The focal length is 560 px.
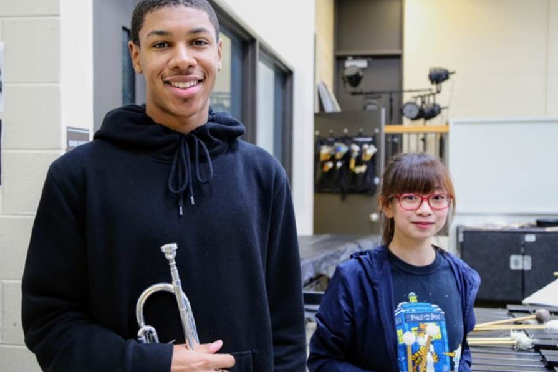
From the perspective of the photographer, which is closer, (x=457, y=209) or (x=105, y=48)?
(x=105, y=48)

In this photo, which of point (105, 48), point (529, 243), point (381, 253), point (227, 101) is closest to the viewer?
point (381, 253)

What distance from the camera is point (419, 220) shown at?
1451 mm

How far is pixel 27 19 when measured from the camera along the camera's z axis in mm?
1586

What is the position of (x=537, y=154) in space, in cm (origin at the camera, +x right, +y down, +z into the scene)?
(263, -32, 567)

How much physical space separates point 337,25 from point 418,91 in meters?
1.86

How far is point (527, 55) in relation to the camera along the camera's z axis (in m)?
8.64

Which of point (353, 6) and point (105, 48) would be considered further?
point (353, 6)

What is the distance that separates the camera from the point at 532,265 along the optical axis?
529cm

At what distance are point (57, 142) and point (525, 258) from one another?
190 inches

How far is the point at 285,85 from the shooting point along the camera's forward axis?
18.3ft

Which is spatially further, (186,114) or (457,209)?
(457,209)

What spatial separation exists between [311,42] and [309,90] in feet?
1.69

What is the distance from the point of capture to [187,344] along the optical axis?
0.91m

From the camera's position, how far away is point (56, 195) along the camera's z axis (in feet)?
3.02

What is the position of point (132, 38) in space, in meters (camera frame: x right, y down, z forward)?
(-0.27, -0.27, 1.03)

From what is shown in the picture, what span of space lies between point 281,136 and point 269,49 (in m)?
1.15

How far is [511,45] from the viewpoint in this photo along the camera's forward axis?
28.5 feet

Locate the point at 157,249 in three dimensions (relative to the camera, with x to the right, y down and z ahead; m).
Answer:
(-0.20, 0.11, 0.94)

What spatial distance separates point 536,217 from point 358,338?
16.1 feet

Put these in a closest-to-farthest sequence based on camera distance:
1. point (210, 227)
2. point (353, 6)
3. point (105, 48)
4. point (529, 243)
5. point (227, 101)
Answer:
point (210, 227)
point (105, 48)
point (227, 101)
point (529, 243)
point (353, 6)

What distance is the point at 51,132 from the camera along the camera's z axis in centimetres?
159

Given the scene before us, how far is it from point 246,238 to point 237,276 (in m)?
0.07
